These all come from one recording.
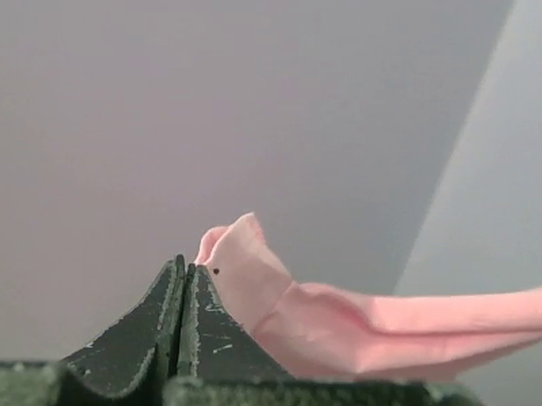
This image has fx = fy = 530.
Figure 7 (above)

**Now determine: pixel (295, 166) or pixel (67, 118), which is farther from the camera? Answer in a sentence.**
In this photo, of pixel (295, 166) and pixel (67, 118), the more distant one is pixel (295, 166).

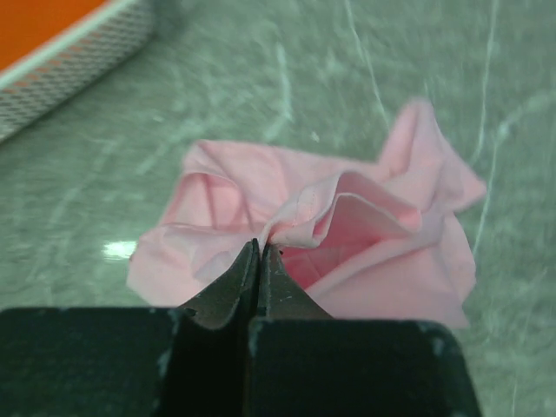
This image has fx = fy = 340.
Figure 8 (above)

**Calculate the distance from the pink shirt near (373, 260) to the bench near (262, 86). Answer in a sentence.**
The 3D distance between the pink shirt near (373, 260) and the bench near (262, 86) comes to 23.7 cm.

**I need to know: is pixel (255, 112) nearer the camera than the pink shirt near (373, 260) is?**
No

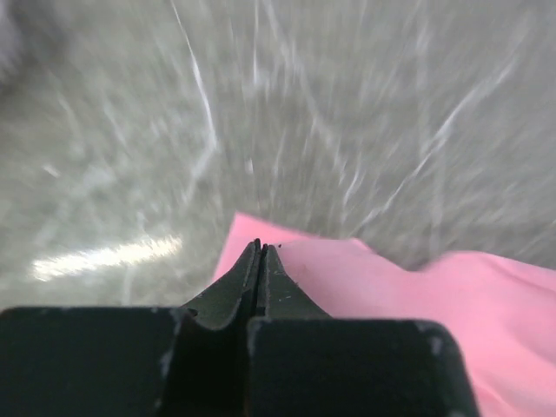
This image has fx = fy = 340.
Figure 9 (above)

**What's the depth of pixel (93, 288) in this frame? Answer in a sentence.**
The distance between the lens and pixel (93, 288) is 29.0 cm.

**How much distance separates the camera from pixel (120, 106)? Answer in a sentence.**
The depth of pixel (120, 106) is 32.0 cm.

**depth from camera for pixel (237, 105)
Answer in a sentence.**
The distance from the camera to pixel (237, 105) is 34.3 cm.

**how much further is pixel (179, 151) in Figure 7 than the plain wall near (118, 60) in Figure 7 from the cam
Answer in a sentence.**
Subtracting the depth of the plain wall near (118, 60) in Figure 7 from that of pixel (179, 151) in Figure 7 gives 10.0 cm.

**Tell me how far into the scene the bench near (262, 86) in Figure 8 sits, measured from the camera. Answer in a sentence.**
The estimated depth of the bench near (262, 86) in Figure 8 from the camera is 39.8 cm.

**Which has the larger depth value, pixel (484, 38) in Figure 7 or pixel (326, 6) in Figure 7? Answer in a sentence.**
In terms of distance to the camera, between pixel (484, 38) in Figure 7 and pixel (326, 6) in Figure 7 the larger belongs to pixel (484, 38) in Figure 7.

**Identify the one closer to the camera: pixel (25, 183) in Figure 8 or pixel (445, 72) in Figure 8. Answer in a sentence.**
Between pixel (25, 183) in Figure 8 and pixel (445, 72) in Figure 8, the one closer to the camera is pixel (25, 183) in Figure 8.

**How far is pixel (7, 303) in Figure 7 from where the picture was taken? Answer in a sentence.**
Pixel (7, 303) in Figure 7 appears at a camera distance of 63.0 cm.

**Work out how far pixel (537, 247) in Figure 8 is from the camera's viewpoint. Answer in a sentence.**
The distance from the camera to pixel (537, 247) in Figure 8 is 37.6 cm.

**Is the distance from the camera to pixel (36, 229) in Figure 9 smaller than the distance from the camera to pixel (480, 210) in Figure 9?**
Yes

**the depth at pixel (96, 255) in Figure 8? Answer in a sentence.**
The distance between the lens and pixel (96, 255) in Figure 8 is 34.1 cm.

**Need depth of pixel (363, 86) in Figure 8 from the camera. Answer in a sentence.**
From where the picture was taken, pixel (363, 86) in Figure 8 is about 40.8 cm away.

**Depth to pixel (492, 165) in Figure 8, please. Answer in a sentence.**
Looking through the camera, pixel (492, 165) in Figure 8 is about 39.6 cm away.

